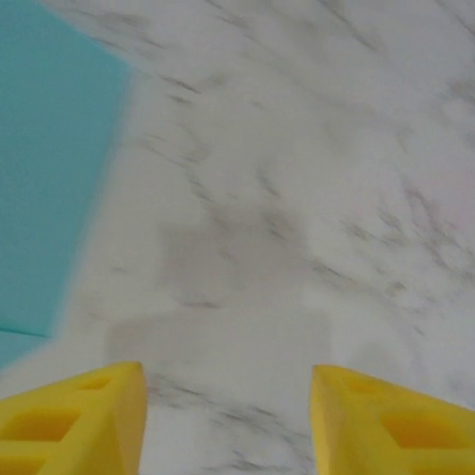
What's the planar correction from the current tool axis to the teal paper at column 3, row 101 (millimeters)? Roughly is fine.
78 to the left, then 48 up
how far till the fingertips are even with the teal paper at column 3, row 101
Use millimeters. Roughly is fine.
80
